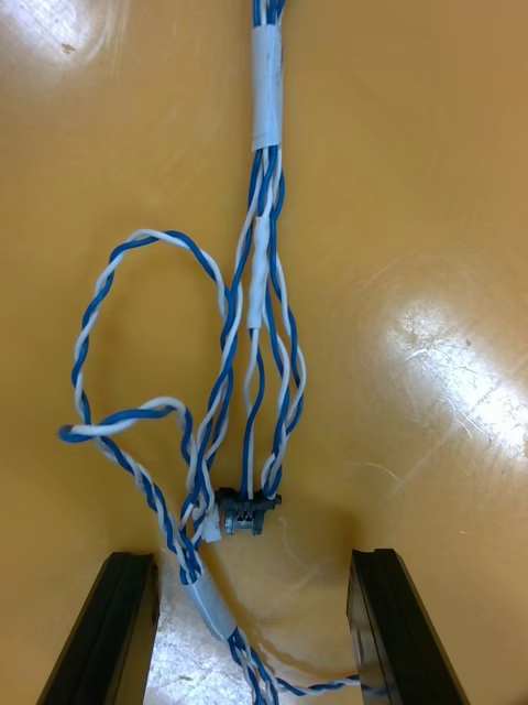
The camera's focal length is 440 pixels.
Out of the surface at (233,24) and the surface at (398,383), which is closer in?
surface at (233,24)
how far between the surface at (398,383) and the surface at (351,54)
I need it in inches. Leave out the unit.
2.6
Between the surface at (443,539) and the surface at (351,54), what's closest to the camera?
surface at (351,54)
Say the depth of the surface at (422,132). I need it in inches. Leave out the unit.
3.4
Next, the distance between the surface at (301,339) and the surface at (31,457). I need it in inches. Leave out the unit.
2.5
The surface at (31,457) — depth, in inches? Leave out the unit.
3.6
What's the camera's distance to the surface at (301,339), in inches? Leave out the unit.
3.6
